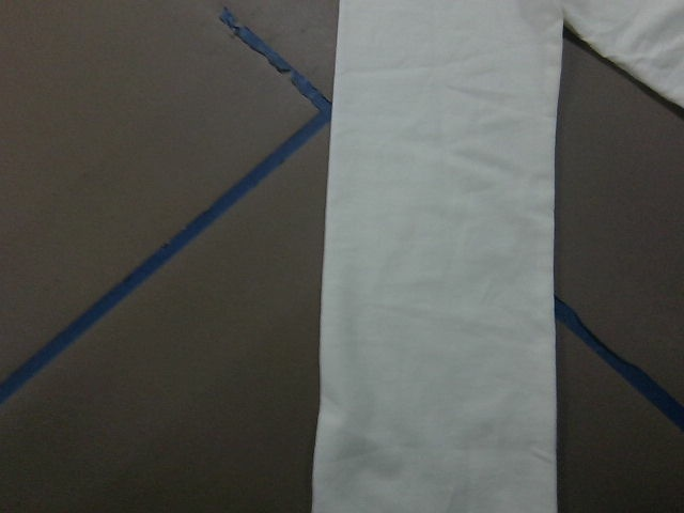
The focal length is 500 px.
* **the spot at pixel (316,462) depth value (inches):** 10.2
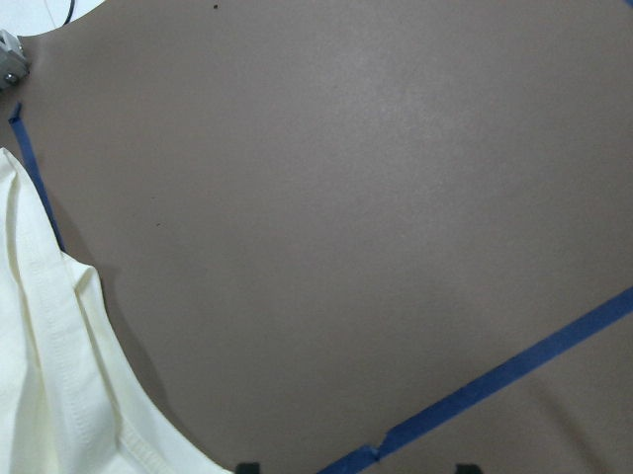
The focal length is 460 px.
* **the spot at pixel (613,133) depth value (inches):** 9.9
